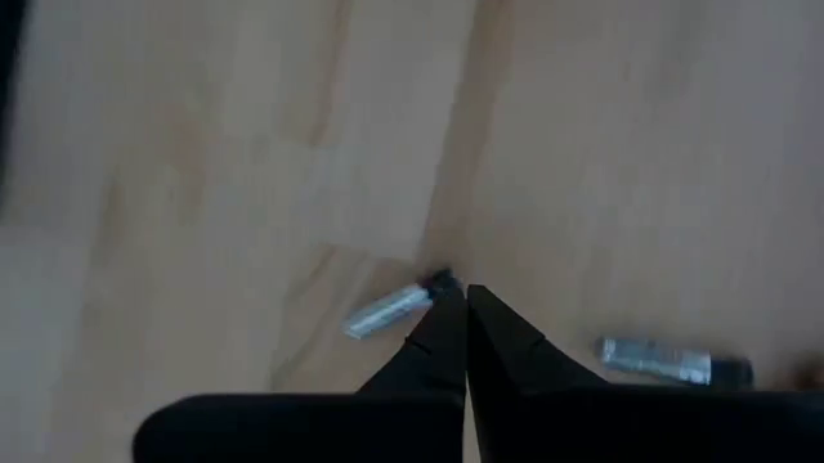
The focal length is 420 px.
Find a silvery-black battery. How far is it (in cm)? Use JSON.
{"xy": [413, 297], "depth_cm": 15.0}
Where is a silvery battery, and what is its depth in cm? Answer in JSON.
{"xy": [631, 355], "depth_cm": 13.6}
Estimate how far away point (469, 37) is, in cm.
14.9
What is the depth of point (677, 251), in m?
0.135
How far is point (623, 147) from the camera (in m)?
0.139
